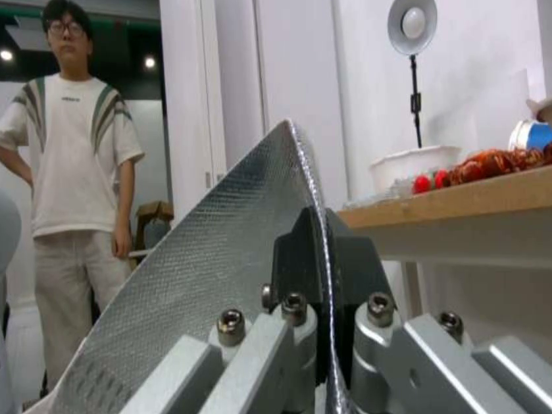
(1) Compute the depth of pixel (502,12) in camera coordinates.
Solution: The estimated depth of pixel (502,12) from the camera is 0.85 meters.
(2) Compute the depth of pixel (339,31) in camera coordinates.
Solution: The estimated depth of pixel (339,31) from the camera is 1.61 meters.
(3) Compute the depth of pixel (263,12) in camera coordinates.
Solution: The estimated depth of pixel (263,12) from the camera is 1.50 meters.
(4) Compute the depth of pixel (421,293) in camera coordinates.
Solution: The estimated depth of pixel (421,293) from the camera is 1.18 meters.
